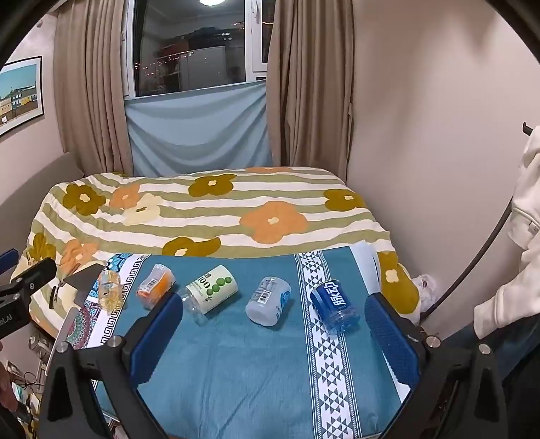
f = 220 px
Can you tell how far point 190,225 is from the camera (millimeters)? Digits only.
931
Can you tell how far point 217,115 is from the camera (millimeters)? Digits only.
1418
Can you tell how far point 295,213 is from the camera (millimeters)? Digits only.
990
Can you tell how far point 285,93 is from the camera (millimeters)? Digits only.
1286
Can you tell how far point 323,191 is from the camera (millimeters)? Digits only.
1156
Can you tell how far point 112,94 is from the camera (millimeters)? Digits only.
1031
